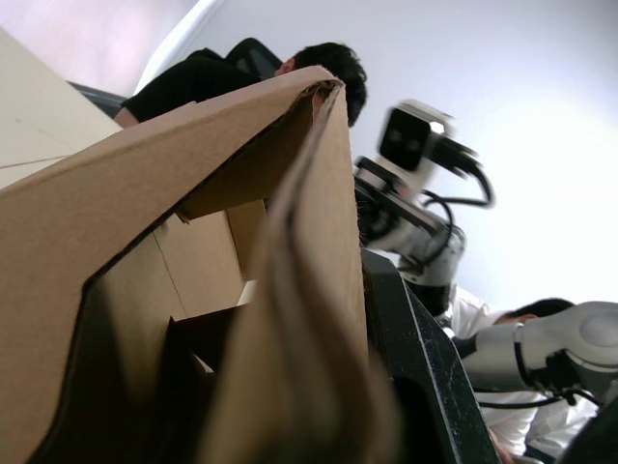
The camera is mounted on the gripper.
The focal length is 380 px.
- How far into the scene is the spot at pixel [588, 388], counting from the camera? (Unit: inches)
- 12.6 inches.
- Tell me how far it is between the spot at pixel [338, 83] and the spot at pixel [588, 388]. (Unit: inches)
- 14.9 inches.
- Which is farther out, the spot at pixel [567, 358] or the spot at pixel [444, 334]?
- The spot at pixel [567, 358].
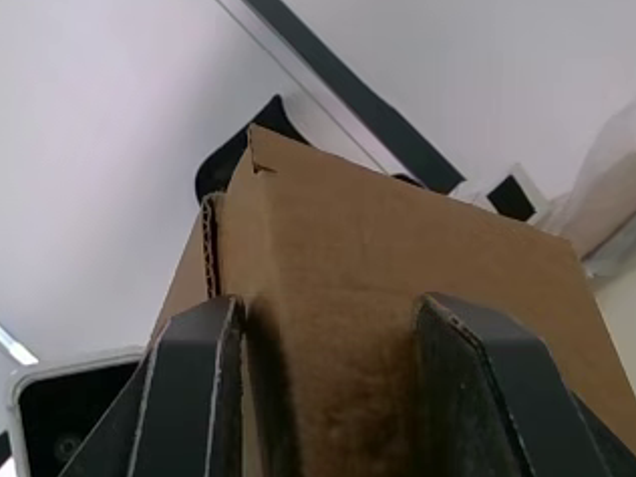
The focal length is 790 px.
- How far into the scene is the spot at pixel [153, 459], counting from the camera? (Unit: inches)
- 2.5 inches.
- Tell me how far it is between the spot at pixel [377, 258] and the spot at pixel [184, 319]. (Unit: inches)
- 1.3 inches.
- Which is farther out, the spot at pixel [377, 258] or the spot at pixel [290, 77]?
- The spot at pixel [290, 77].
